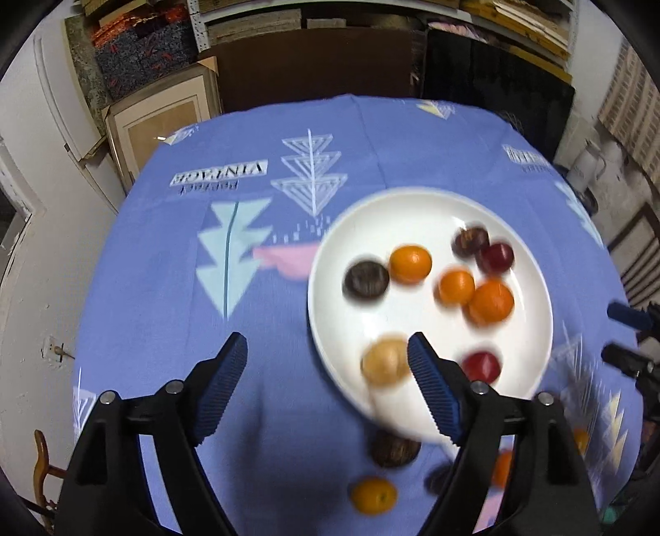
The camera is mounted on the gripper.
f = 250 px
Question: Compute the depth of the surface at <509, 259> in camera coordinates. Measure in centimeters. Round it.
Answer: about 21 cm

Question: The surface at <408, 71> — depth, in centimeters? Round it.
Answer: about 80 cm

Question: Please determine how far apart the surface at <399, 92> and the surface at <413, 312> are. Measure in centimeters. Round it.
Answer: about 108 cm

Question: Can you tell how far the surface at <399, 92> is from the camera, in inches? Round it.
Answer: about 35 in

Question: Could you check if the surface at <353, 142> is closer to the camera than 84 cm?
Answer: yep

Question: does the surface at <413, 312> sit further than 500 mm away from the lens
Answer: nope

